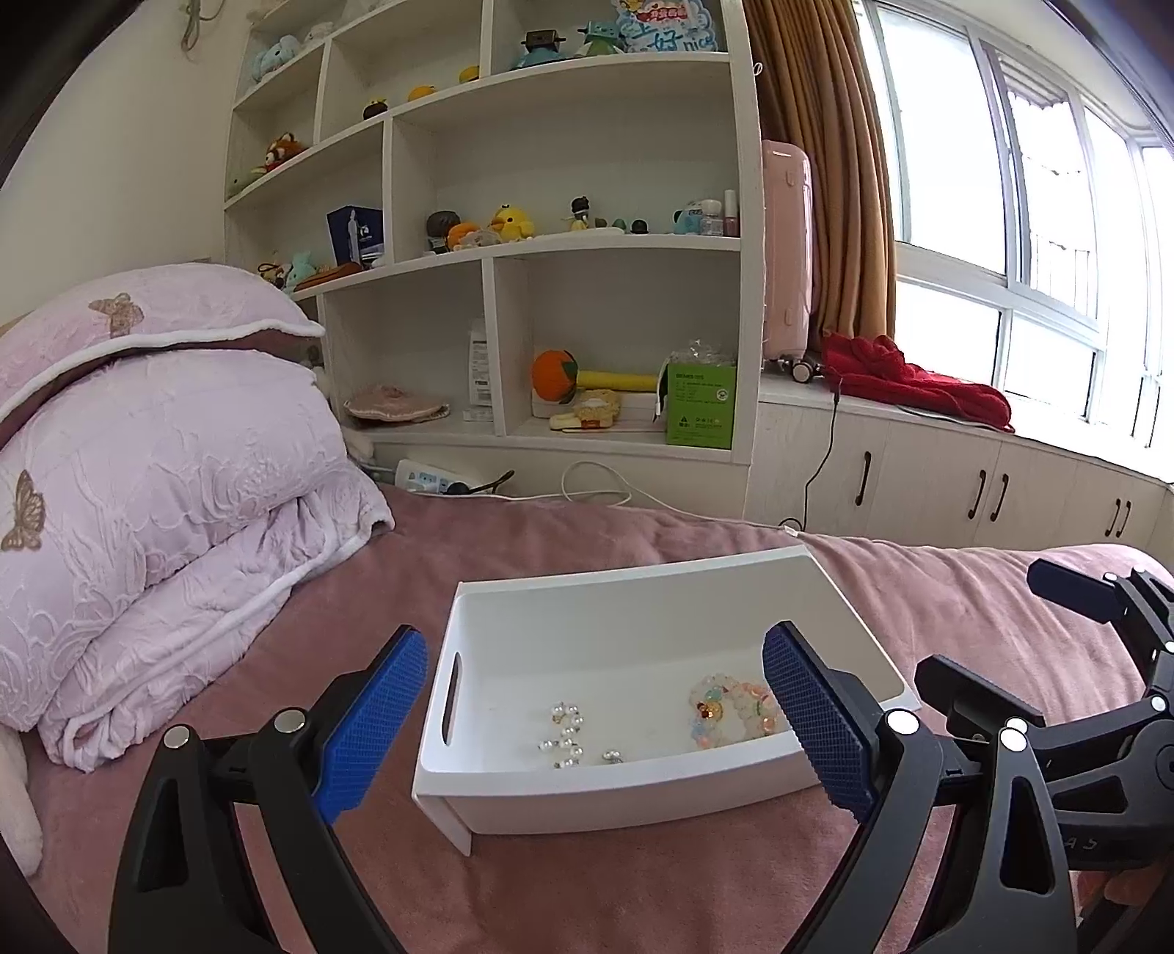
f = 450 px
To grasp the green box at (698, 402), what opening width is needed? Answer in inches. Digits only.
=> 3.8
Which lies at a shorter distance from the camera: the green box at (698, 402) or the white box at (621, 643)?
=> white box
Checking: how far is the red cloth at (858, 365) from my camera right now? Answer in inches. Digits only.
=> 36.9
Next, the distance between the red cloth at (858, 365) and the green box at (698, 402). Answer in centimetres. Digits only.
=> 64.7
